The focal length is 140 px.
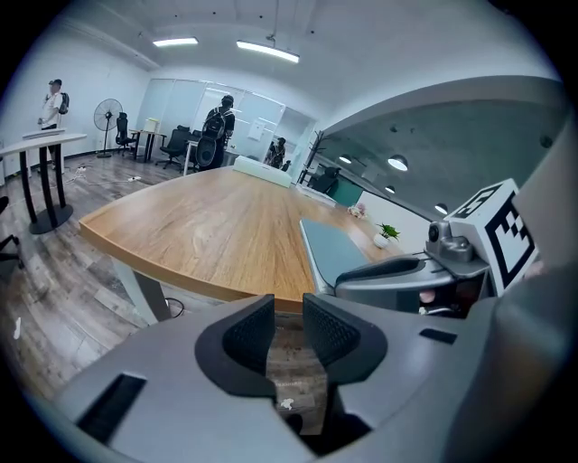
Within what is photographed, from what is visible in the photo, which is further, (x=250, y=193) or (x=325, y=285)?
(x=250, y=193)

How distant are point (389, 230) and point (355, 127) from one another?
4.420m

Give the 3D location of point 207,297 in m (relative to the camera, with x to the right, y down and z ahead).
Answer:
(-0.082, 0.072, 0.120)

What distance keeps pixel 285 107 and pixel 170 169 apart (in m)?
3.160

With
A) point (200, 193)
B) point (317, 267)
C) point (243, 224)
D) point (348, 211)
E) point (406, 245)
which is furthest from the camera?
point (348, 211)

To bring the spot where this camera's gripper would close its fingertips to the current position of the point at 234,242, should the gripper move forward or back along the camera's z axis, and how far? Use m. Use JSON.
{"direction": "forward", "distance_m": 0.063}

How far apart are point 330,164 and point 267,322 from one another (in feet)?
20.083

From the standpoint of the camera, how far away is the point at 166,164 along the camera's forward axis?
7.927ft

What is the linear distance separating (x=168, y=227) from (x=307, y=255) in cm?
20.4

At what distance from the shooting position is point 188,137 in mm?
2376

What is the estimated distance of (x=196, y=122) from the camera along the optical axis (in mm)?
2466

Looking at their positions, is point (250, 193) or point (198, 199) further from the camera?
point (250, 193)

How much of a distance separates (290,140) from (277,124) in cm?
64.7

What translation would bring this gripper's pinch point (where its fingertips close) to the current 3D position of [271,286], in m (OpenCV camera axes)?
(-0.025, 0.008, 0.027)

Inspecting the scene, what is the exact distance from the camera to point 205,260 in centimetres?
12.8

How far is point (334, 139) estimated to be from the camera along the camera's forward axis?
176.78 inches

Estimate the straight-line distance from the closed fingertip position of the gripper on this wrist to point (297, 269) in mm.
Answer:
67

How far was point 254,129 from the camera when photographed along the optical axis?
2.863m

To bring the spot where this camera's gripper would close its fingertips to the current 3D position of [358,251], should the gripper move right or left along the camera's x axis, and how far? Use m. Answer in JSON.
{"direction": "right", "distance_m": 0.151}

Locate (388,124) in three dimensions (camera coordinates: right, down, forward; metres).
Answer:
(2.389, -2.443, 2.299)

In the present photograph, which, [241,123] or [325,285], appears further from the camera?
[241,123]

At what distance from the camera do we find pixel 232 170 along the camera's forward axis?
0.591m

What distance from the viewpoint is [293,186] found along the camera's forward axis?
846 mm

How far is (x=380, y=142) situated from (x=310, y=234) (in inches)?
187.51

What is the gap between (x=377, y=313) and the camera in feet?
0.218

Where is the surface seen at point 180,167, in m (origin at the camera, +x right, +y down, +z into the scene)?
(-2.590, -1.458, 2.642)

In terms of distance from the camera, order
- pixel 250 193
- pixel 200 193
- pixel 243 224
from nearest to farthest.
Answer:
pixel 243 224
pixel 200 193
pixel 250 193
